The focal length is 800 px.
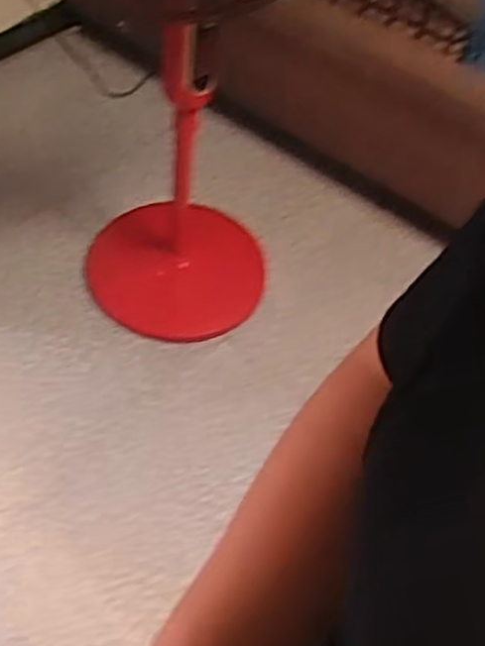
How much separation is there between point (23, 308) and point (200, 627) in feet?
4.642

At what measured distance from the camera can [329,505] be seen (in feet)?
1.472

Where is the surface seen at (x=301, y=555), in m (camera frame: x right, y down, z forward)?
(0.030, 0.124, 0.444)

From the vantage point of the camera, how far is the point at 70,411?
161.5 cm

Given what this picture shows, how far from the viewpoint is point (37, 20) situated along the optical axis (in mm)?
2297

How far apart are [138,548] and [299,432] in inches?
42.45

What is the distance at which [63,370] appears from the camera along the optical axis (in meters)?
1.666

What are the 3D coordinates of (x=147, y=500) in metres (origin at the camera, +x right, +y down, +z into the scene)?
(-0.181, 0.333, 1.514)

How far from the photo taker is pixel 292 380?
66.41 inches

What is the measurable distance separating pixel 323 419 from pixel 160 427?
46.93 inches

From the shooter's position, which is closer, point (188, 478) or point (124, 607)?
point (124, 607)

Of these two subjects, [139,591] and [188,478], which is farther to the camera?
[188,478]

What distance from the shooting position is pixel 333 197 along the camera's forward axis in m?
2.040

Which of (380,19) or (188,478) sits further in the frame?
(380,19)

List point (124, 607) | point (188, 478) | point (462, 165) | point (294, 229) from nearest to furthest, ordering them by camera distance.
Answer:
1. point (124, 607)
2. point (188, 478)
3. point (462, 165)
4. point (294, 229)

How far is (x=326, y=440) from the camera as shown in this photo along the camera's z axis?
1.483 ft

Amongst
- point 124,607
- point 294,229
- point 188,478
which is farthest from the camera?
point 294,229

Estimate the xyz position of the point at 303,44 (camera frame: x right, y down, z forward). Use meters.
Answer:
(0.123, -0.577, 1.649)

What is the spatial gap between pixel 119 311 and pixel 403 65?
2.563 feet

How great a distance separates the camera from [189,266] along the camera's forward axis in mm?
1787

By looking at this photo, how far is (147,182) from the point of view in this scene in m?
2.082

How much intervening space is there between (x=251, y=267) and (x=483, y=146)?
0.546 meters

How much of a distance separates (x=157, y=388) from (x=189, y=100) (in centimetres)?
60.1
